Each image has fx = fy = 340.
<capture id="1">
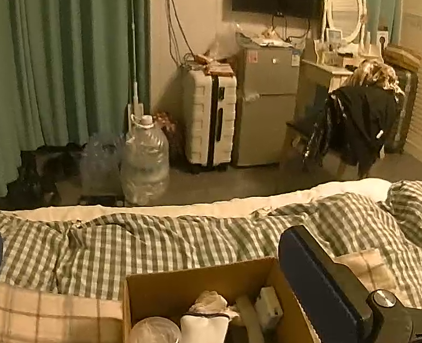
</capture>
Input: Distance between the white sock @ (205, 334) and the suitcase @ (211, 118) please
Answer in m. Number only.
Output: 1.64
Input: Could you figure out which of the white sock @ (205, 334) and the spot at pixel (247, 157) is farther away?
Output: spot at pixel (247, 157)
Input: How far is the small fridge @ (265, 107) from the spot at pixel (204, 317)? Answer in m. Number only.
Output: 1.81
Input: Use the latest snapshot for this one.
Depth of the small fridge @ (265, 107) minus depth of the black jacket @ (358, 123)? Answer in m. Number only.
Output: 0.65
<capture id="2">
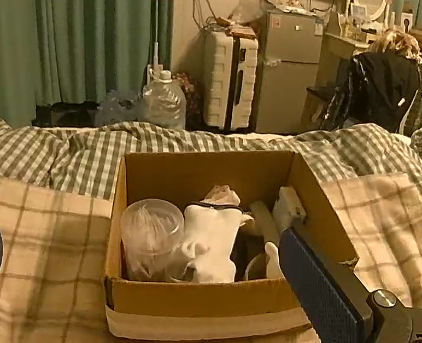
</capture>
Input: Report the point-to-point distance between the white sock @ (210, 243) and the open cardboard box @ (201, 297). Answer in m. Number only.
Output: 0.07
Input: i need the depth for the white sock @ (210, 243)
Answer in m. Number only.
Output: 0.30
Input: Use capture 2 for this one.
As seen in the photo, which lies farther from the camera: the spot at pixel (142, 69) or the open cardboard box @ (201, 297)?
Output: spot at pixel (142, 69)
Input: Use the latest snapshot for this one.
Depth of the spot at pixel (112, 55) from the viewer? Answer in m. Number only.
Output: 1.99
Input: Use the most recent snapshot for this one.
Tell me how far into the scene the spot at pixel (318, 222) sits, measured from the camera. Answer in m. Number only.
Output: 0.34
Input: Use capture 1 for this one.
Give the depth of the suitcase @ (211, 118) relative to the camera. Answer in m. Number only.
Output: 1.94
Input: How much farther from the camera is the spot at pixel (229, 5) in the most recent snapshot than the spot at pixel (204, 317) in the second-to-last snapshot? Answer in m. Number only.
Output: 1.63
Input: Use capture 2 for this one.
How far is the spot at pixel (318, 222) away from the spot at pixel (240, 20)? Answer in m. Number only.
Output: 2.02
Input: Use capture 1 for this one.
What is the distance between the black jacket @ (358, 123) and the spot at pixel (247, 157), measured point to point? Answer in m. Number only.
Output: 0.92
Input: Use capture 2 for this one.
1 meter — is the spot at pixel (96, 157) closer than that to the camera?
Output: Yes
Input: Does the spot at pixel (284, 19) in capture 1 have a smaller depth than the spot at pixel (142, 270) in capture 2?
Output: No
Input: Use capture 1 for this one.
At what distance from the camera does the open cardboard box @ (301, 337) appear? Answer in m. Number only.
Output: 0.37
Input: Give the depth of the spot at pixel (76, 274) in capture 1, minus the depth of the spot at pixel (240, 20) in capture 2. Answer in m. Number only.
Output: -1.57
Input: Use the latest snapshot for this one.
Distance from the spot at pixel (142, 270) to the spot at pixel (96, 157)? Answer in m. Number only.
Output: 0.23
